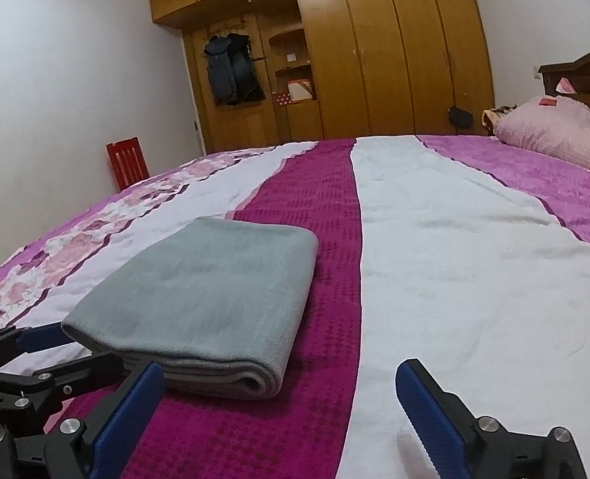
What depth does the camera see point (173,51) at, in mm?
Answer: ~2889 mm
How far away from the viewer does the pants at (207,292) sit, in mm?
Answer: ~200 mm
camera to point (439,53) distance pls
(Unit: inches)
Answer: ~86.3 in
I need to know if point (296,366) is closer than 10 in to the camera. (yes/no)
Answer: yes
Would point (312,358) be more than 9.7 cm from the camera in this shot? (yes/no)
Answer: yes
